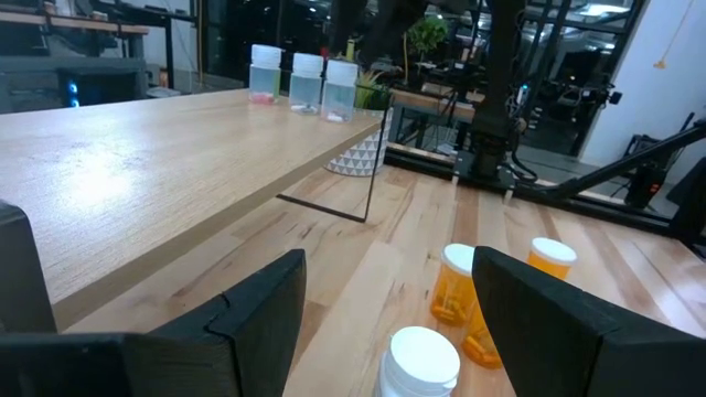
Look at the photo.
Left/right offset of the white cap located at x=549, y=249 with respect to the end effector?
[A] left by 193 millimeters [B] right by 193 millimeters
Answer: B
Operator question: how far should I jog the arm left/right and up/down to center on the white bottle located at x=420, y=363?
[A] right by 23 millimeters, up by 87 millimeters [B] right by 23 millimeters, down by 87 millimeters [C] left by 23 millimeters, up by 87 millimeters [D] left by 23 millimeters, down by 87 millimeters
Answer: B
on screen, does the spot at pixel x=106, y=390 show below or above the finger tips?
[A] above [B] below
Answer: B
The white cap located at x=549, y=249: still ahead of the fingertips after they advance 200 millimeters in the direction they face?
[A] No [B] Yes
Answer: B
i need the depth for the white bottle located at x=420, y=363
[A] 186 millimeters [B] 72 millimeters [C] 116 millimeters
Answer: A
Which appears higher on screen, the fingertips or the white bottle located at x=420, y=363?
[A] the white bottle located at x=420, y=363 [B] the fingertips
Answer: B
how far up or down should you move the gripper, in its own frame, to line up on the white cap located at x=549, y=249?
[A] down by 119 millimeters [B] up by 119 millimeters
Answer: A
